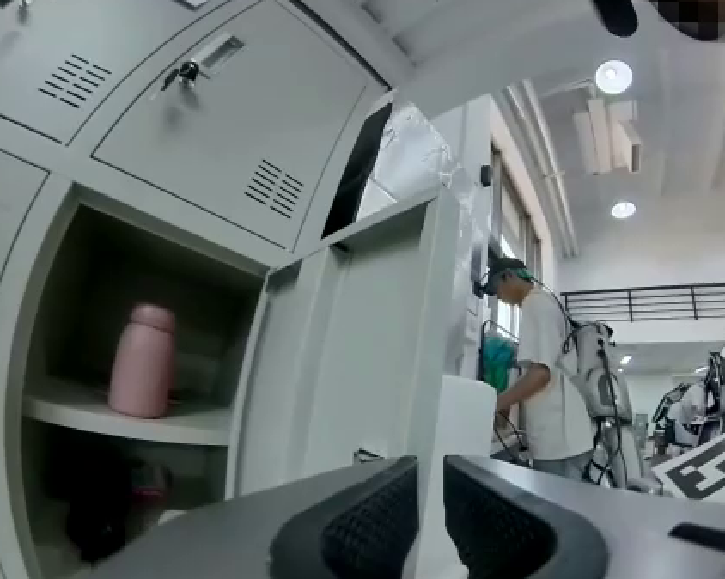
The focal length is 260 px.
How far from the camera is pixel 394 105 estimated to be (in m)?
0.58

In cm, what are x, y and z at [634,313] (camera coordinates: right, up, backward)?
(505.1, -25.9, -319.8)

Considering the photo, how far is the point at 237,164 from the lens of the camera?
1.033 ft

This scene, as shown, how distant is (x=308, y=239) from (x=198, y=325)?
361mm

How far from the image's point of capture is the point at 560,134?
10.779 feet

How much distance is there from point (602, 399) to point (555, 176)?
4733 millimetres

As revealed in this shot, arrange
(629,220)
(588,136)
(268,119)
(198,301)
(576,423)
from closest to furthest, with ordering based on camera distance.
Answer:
(268,119)
(198,301)
(576,423)
(588,136)
(629,220)

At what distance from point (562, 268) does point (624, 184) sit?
7.145 feet

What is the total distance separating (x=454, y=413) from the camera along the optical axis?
1.527 ft

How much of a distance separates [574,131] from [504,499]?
525.6 centimetres

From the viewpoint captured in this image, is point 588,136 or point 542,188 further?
point 542,188

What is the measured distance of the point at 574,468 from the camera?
551mm

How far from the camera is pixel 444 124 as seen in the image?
1.69 meters

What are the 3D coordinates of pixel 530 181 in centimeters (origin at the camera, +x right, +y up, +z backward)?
(275.7, 199.5, -378.6)

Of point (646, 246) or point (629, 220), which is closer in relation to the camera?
point (646, 246)

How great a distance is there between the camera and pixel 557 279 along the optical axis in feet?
15.23

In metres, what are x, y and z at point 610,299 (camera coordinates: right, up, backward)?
(4.855, -0.025, -3.682)

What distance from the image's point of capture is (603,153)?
3.06 meters

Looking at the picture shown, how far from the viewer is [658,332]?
8.504 ft

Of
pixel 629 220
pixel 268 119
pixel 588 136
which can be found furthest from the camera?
pixel 629 220

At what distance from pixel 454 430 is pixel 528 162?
15.483 feet

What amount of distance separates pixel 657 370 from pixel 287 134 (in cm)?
589.8
